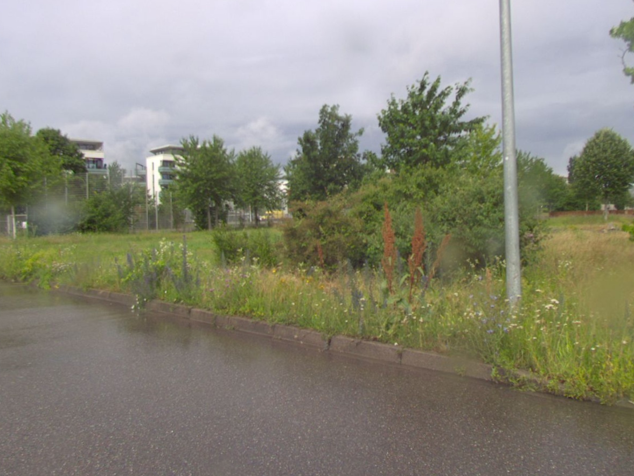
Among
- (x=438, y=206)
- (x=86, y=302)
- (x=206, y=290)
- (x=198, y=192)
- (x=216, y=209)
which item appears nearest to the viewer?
(x=206, y=290)

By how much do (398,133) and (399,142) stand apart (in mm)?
744

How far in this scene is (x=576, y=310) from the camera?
684cm

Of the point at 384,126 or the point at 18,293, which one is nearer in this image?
the point at 18,293

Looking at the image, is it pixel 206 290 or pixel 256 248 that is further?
pixel 256 248

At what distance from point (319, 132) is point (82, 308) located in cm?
3006

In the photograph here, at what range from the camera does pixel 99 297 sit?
10952mm

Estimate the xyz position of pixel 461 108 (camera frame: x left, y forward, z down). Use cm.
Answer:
(-414, 1526, -359)

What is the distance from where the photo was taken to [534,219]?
8.48m

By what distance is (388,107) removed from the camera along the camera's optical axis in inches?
627

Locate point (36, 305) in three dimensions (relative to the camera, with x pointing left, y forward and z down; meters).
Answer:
(7.39, 14.22, 1.74)

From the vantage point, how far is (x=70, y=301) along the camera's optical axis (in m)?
12.1

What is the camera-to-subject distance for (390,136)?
16.8m

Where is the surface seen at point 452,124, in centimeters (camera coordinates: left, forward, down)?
(-396, 1562, -322)

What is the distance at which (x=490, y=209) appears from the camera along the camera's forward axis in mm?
8555

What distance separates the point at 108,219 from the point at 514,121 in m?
35.4

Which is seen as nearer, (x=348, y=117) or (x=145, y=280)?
(x=145, y=280)

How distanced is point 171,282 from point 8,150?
89.2 feet

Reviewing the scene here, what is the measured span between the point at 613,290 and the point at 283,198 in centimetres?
5779

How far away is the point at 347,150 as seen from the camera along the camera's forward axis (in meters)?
39.0

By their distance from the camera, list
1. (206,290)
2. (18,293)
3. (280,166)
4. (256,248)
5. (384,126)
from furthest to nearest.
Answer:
1. (280,166)
2. (384,126)
3. (18,293)
4. (256,248)
5. (206,290)

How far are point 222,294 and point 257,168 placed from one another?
186 ft

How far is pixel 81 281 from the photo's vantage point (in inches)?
449
